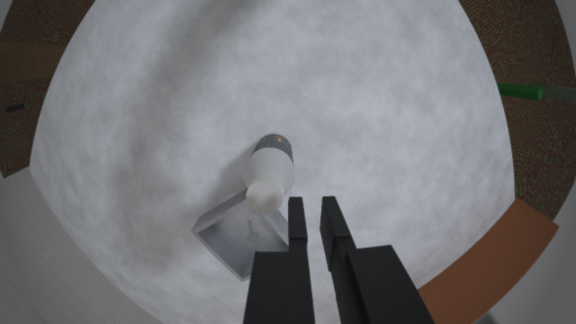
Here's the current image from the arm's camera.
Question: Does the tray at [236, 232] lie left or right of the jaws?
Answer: left

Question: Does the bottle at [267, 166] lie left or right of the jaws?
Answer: left

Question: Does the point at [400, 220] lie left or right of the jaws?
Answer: right

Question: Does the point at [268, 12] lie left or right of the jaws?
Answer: left

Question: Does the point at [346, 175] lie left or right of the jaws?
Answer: right

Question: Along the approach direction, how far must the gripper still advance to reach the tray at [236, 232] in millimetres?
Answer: 202

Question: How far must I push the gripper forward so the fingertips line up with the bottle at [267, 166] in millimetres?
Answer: 79

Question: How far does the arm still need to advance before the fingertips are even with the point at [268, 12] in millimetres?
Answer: 212

